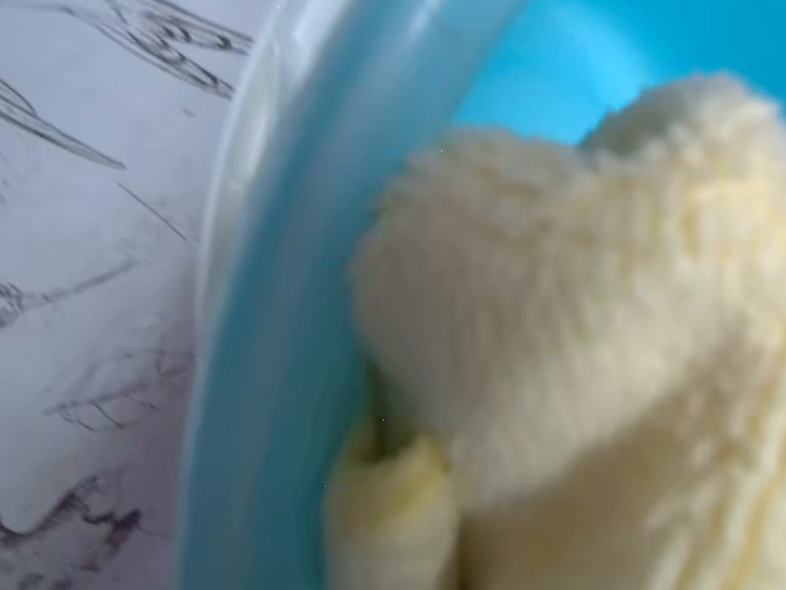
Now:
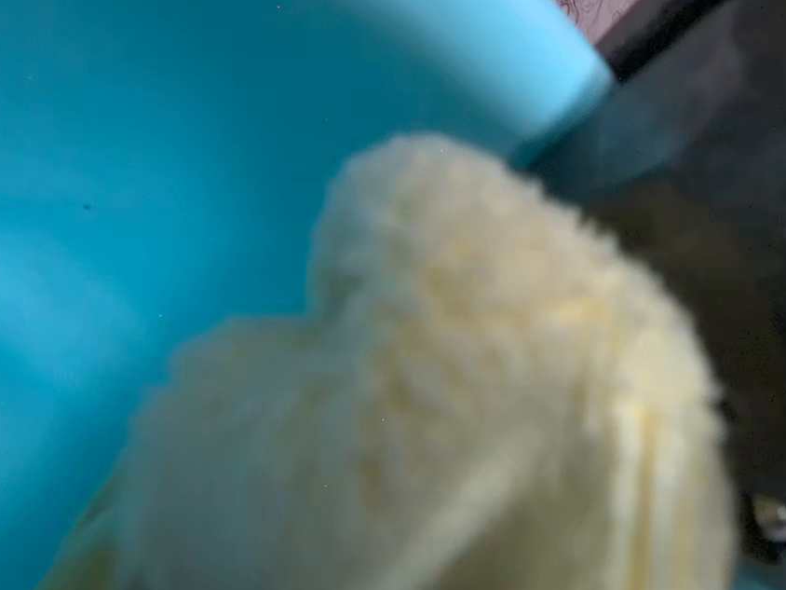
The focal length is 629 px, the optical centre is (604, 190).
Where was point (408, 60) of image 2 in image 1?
out of view
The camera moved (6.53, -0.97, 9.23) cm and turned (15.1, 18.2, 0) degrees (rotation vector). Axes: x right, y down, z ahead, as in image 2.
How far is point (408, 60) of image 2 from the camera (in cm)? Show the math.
Match in image 1: out of view, so can't triangulate
Depth by eye ~ 6.0 cm
